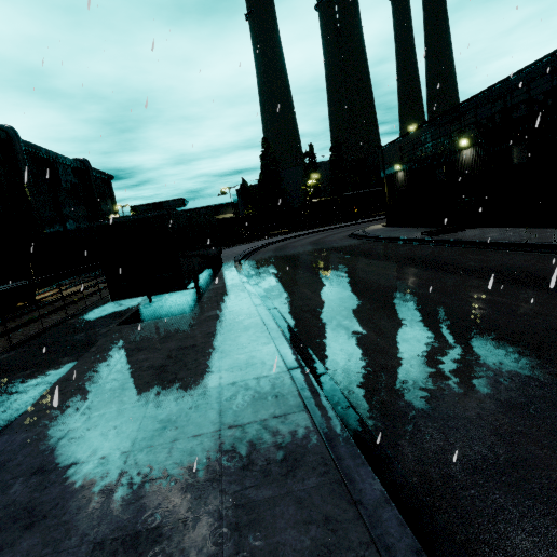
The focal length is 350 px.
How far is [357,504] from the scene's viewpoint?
128 inches

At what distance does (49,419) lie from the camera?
590cm

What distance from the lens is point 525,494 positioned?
3.46 metres

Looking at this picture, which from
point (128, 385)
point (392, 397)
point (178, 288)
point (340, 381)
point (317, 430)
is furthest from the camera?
point (178, 288)

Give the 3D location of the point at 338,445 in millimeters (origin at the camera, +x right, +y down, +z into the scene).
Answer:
(696, 1970, 4116)

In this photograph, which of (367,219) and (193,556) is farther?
(367,219)

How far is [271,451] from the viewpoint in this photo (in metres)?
4.21

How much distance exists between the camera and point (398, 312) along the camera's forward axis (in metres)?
9.48

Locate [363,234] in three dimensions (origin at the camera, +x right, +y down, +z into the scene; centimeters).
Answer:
(763, -396, 3183)

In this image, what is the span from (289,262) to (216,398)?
18026mm

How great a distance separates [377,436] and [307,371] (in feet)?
5.34

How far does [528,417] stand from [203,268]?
14282 millimetres

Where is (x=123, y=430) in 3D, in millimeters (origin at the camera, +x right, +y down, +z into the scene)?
(-2382, 2326, 5191)

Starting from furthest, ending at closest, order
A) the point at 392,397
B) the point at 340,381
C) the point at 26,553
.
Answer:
the point at 340,381 → the point at 392,397 → the point at 26,553

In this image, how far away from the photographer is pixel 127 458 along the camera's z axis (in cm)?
449

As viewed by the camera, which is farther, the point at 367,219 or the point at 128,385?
the point at 367,219

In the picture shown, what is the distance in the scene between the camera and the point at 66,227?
4257cm

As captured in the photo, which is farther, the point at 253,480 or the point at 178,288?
the point at 178,288

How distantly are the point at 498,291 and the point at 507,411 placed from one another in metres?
6.14

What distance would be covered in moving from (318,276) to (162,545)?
13974 millimetres

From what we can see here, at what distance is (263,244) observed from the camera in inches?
1649

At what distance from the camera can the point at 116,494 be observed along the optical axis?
3.86m

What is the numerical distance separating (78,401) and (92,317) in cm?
1119
